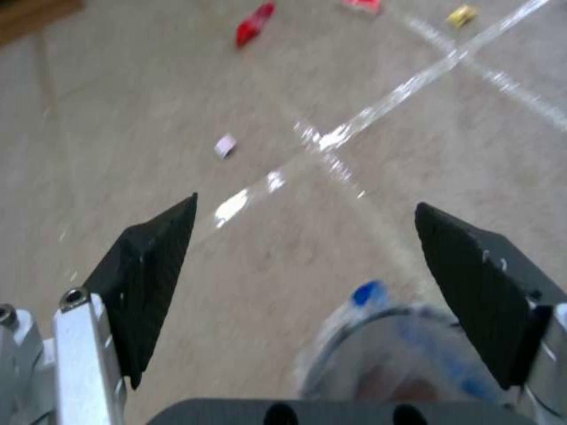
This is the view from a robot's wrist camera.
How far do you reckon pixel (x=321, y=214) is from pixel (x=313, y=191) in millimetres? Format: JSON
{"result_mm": 54}

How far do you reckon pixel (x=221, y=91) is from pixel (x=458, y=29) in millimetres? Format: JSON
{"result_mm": 809}

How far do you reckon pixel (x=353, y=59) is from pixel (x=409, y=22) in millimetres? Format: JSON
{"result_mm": 267}

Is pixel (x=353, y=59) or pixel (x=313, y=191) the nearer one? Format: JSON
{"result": "pixel (x=313, y=191)"}

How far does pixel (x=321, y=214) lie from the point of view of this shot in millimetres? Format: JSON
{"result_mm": 662}

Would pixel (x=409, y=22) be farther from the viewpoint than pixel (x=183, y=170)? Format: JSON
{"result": true}

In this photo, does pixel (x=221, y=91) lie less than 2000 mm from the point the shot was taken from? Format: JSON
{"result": true}

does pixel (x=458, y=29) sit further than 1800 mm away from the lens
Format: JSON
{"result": false}

